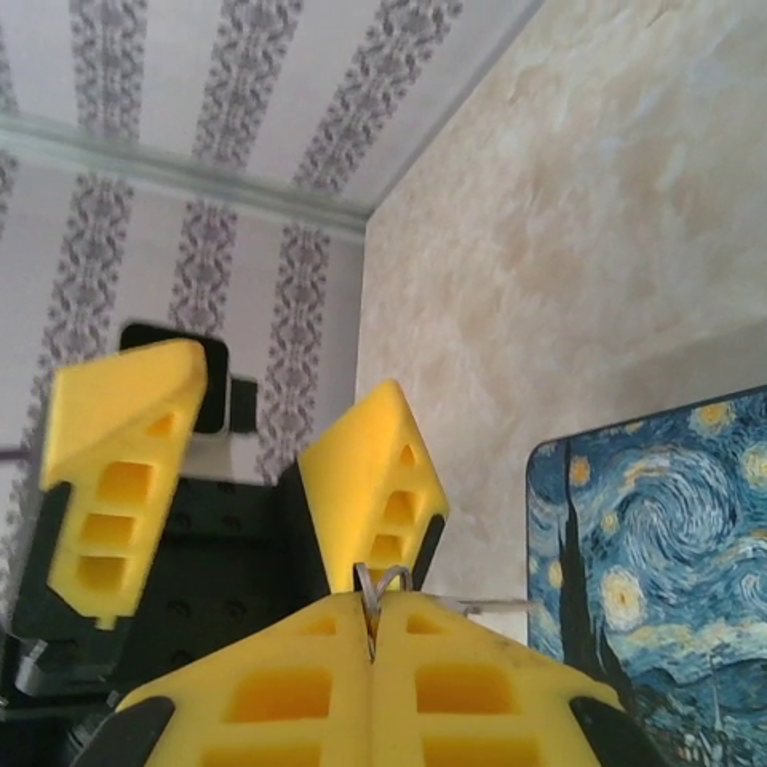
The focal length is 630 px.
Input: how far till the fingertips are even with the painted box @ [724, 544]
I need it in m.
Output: 0.089 m
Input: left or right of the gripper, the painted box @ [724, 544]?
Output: Right
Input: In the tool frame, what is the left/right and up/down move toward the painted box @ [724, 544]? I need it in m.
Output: Right by 0.113 m, then down by 0.058 m
